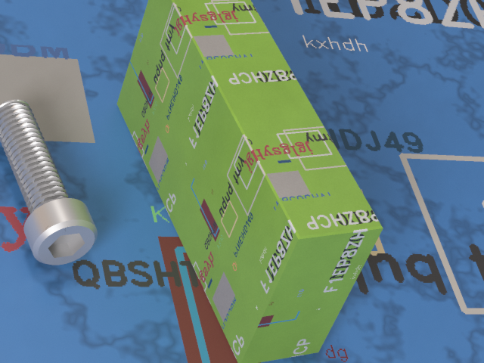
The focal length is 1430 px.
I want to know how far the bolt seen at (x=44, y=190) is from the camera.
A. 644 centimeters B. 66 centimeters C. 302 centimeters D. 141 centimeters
B

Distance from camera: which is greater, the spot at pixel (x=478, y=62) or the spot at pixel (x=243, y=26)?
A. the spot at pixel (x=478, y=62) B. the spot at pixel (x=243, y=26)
A

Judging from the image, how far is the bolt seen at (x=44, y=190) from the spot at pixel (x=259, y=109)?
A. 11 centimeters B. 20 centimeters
A

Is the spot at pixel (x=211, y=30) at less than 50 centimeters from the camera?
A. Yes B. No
B

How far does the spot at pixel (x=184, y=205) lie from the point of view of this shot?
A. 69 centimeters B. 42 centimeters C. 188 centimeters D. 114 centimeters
A

